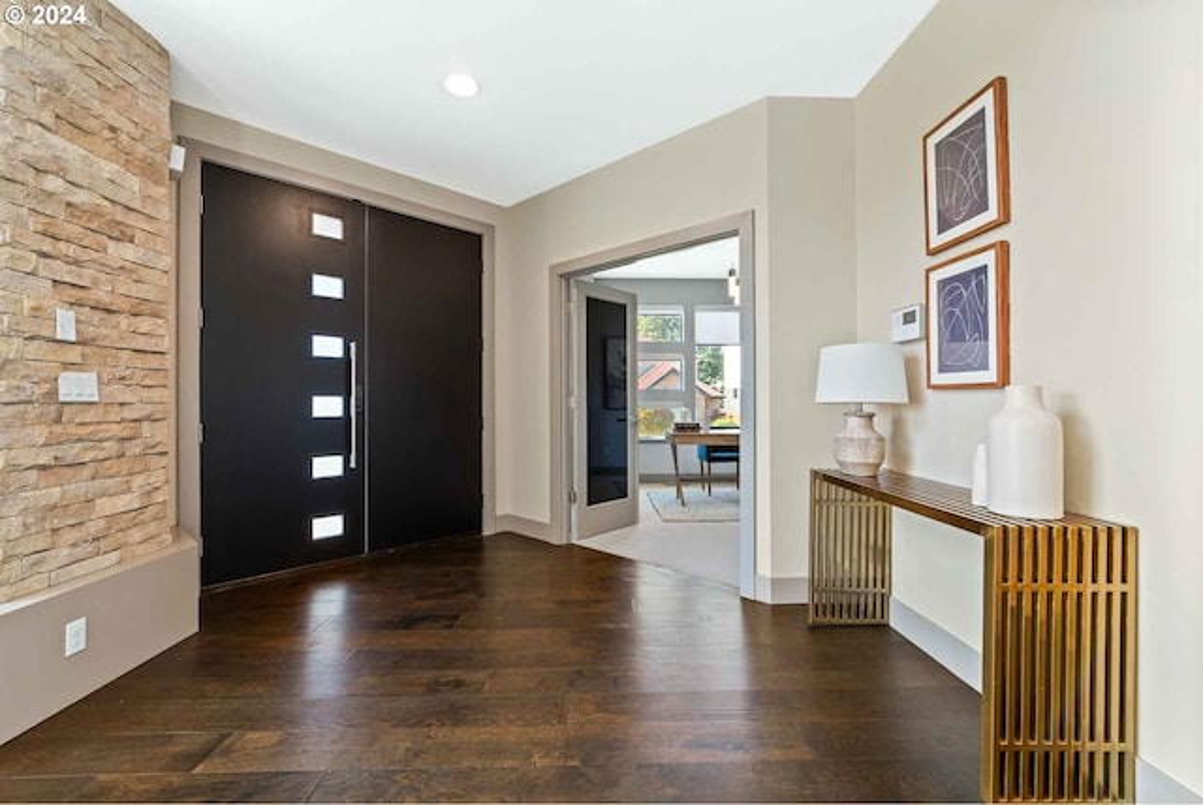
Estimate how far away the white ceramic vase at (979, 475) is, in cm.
172.0
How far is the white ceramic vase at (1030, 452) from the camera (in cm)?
150.5
